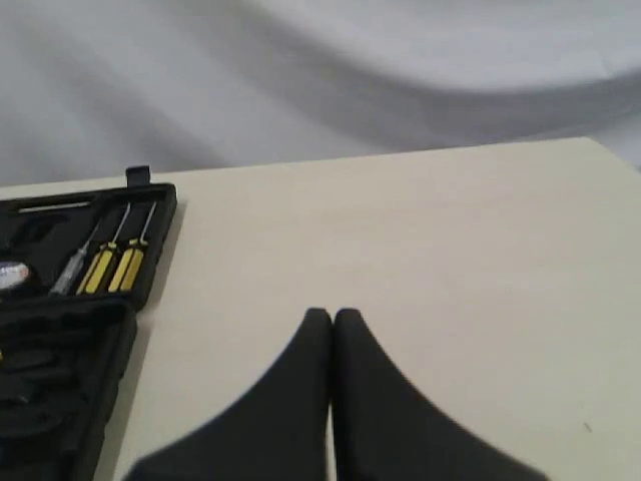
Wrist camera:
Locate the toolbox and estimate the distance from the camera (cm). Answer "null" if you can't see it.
(151, 272), 46.9 cm
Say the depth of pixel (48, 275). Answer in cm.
roughly 45.5 cm
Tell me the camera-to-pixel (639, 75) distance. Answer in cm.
roughly 91.2 cm
